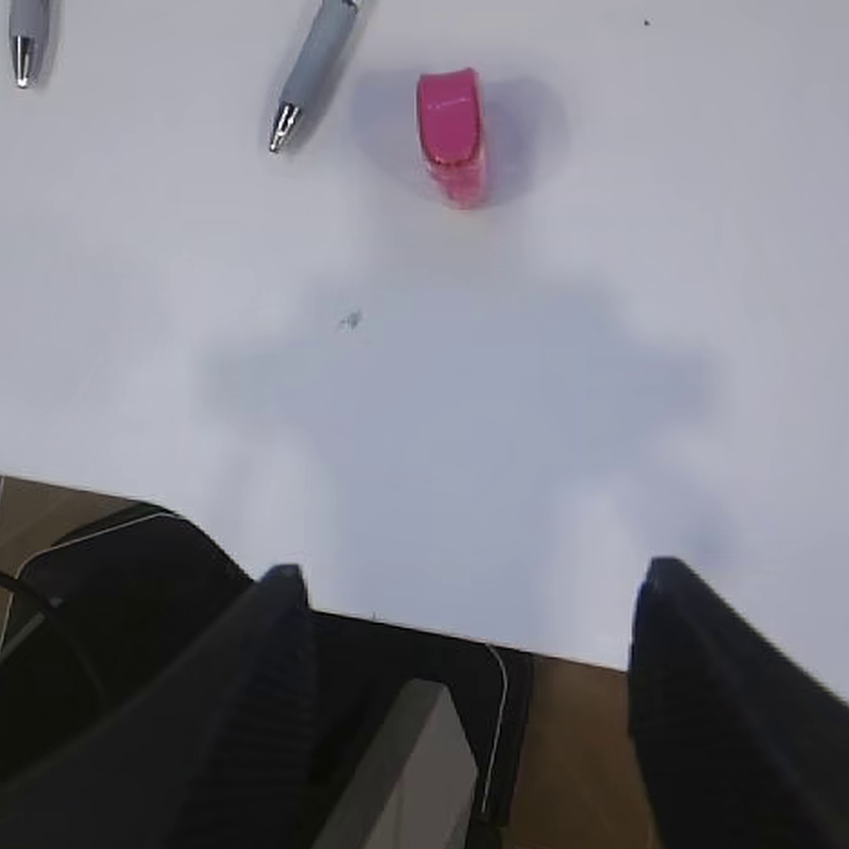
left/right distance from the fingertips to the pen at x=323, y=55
About 43 millimeters left, I think.
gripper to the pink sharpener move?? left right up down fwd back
The move is 0 millimeters left, 36 millimeters up and 172 millimeters forward.
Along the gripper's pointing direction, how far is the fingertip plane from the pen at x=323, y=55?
Around 221 millimeters to go.
